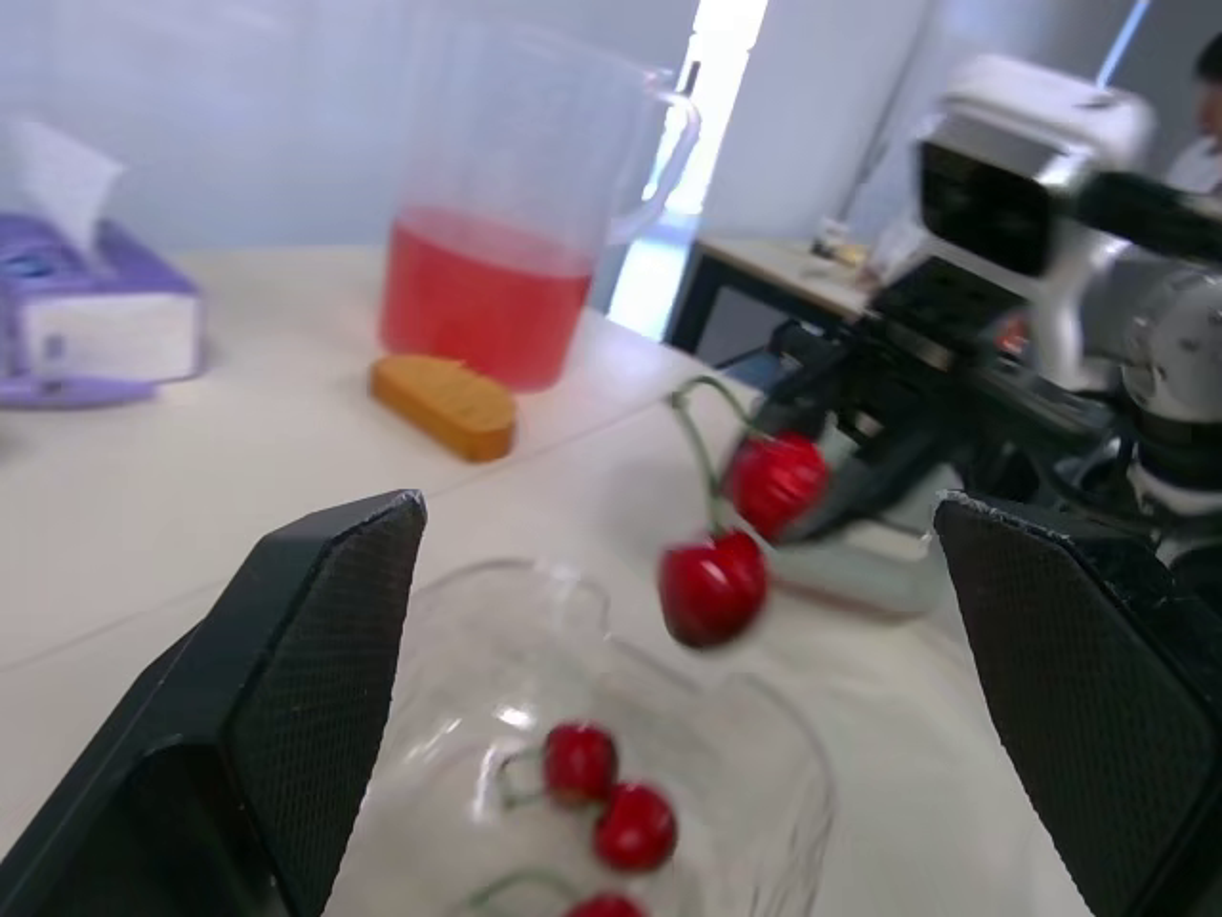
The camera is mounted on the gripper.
How wide is the red cherry at (638, 830), for grasping purposes? -> I'd put it at 29 millimeters.
What depth would a depth sensor at the camera report for the red cherry at (638, 830)? -> Estimated at 261 millimeters.
